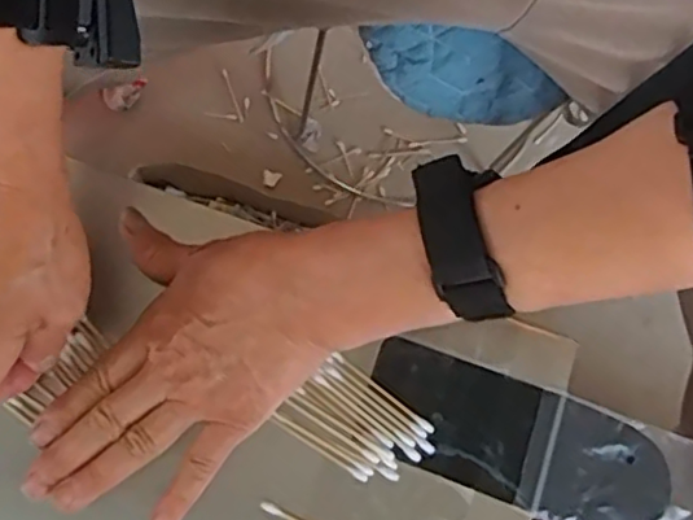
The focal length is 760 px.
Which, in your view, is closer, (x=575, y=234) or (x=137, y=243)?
(x=575, y=234)

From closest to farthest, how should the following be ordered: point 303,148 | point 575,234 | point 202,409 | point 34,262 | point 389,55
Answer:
point 575,234 < point 34,262 < point 202,409 < point 389,55 < point 303,148

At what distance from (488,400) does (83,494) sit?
21.6 centimetres

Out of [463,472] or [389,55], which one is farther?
[389,55]

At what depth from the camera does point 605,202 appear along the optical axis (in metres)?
0.281

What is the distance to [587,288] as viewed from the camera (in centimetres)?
29.0

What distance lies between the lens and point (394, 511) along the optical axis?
0.405m

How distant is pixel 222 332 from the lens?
35.9 cm

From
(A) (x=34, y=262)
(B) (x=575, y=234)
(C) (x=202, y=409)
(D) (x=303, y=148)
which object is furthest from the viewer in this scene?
(D) (x=303, y=148)

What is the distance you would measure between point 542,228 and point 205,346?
168 millimetres

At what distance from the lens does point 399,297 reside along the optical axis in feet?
1.050

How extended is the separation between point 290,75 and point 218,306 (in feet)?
2.006

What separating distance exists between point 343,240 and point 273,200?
55.9cm

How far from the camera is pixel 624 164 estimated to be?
0.922 feet

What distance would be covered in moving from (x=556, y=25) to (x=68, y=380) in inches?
12.90

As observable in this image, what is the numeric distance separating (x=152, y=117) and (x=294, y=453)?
607 millimetres

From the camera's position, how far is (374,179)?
0.917 meters

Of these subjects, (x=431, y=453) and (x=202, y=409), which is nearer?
(x=202, y=409)

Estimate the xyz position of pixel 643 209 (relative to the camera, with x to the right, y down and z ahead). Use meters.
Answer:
(0.103, -0.019, 0.275)

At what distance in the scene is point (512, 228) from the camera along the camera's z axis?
11.56 inches

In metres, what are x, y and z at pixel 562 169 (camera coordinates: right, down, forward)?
(0.082, -0.036, 0.295)

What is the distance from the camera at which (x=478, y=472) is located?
0.417 m

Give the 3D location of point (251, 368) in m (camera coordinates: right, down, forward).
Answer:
(-0.046, 0.050, 0.359)
